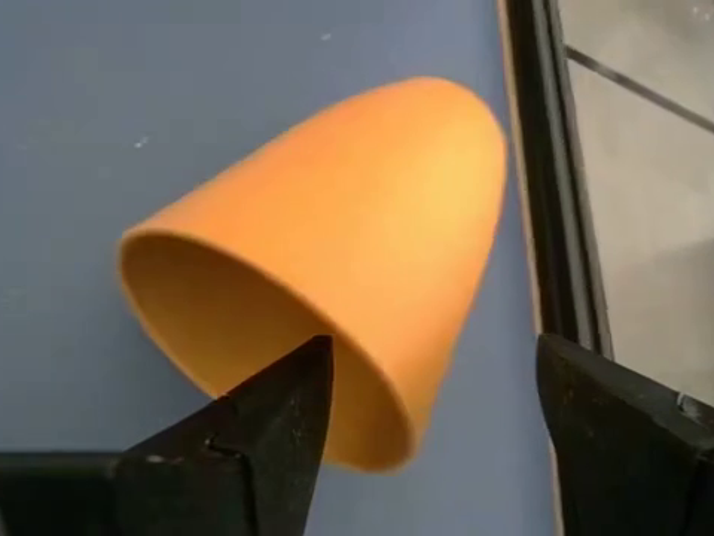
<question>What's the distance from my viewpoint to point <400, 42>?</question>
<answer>0.22 m</answer>
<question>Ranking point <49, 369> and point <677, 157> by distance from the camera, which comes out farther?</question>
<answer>point <677, 157></answer>
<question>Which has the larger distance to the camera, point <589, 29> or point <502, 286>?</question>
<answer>point <589, 29></answer>
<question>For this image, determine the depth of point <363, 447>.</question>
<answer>0.11 m</answer>
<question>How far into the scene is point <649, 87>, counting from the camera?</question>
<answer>2.06 m</answer>
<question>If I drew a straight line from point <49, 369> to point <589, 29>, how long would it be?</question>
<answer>2.38 m</answer>
